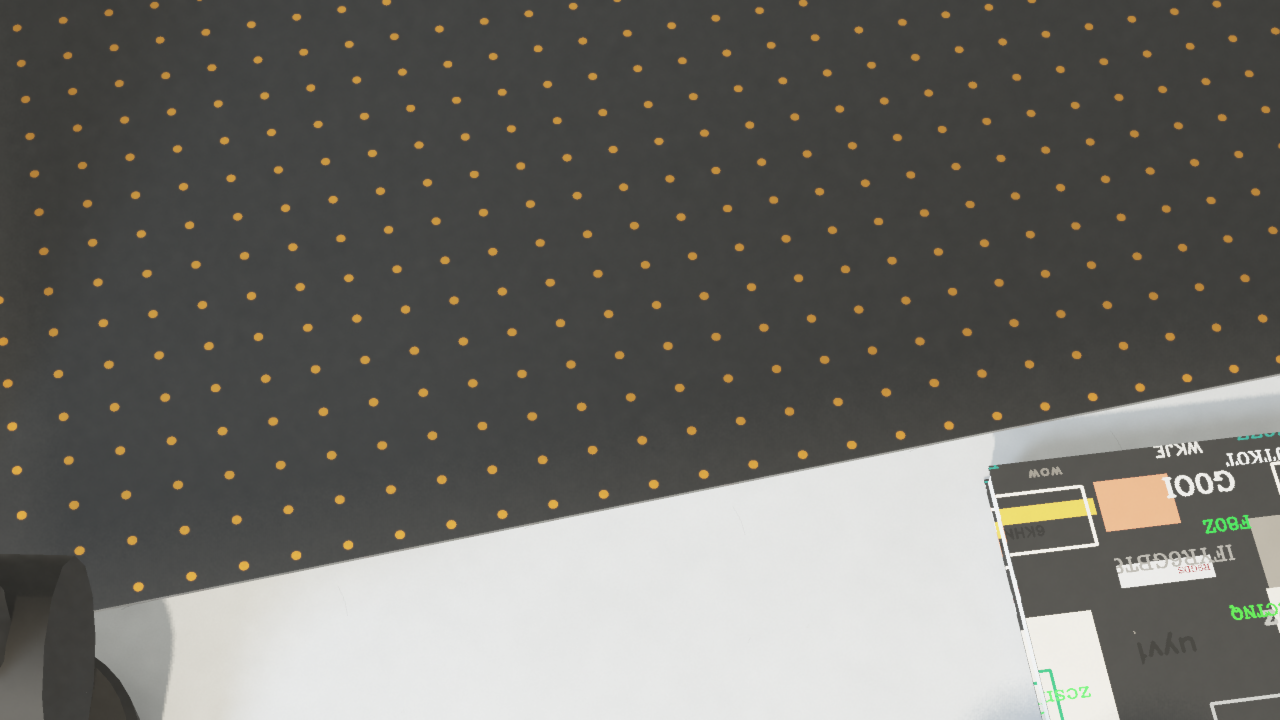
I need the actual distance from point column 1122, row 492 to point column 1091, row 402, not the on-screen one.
40in
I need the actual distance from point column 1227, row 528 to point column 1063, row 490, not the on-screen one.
3in
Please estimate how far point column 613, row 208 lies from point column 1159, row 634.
46in
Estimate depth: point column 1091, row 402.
79in
